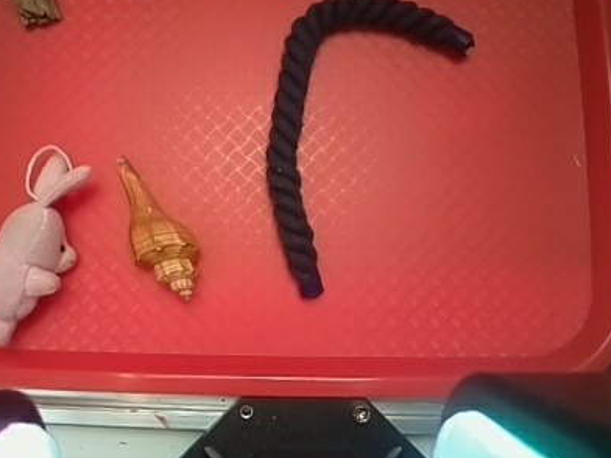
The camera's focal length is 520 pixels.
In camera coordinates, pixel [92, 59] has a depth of 29.5 cm.
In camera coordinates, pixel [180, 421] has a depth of 28.6 cm.
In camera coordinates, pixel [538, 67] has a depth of 32.6 cm.
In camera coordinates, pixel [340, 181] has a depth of 30.3 cm.
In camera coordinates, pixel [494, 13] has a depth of 32.6 cm.
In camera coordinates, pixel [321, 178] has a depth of 30.1 cm.
